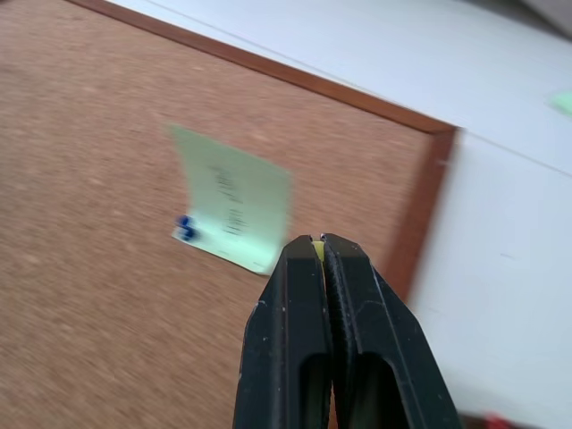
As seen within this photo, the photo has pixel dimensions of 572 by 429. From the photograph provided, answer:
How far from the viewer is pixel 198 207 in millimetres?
166

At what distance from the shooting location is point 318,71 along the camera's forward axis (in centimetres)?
28.6

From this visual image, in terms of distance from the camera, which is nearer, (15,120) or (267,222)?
(267,222)

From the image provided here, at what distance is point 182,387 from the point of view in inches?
5.15

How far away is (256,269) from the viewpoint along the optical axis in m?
0.16

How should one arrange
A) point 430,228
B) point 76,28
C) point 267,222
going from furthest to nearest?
point 76,28, point 430,228, point 267,222

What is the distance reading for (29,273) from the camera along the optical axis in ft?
0.50

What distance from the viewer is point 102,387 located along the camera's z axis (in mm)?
128

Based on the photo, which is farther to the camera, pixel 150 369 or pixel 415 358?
pixel 150 369

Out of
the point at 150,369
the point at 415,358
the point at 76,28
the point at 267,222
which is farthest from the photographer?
the point at 76,28

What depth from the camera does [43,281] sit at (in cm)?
15.0

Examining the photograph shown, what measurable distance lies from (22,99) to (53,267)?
13.1 centimetres

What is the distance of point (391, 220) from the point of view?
0.607ft

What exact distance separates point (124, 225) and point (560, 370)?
0.703ft

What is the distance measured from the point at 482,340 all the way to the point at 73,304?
0.596 ft

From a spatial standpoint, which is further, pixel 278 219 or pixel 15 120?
pixel 15 120

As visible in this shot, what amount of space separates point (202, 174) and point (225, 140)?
0.07m

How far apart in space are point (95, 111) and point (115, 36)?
0.308 ft

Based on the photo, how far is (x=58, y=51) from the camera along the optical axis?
0.834ft

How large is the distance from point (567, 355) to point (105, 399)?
0.20 metres

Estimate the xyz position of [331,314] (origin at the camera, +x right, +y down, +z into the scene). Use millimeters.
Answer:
(10, 21, 73)

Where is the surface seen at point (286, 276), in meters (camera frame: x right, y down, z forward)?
(0.001, 0.013, 0.073)

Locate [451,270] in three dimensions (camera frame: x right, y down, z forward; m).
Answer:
(0.089, 0.029, 0.182)
